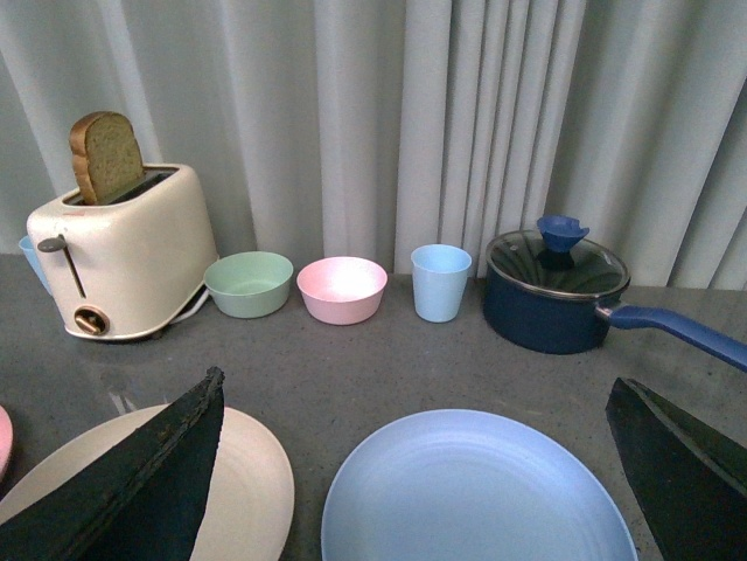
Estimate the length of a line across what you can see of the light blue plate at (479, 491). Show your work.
Actual size ~ 21.2 cm
Opposite edges: (332, 485), (601, 485)
Size in the image = 601 - 332 = 269 px
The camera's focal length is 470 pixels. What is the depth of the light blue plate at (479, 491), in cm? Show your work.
Depth = focal length * actual size / size in the image = 470 * 21.2 / 269 = 37.0 cm
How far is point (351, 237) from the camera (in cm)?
68.5
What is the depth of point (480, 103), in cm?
57.3
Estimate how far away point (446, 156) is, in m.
0.62
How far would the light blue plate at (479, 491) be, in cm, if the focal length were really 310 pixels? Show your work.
Depth = focal length * actual size / size in the image = 310 * 21.2 / 269 = 24.4 cm
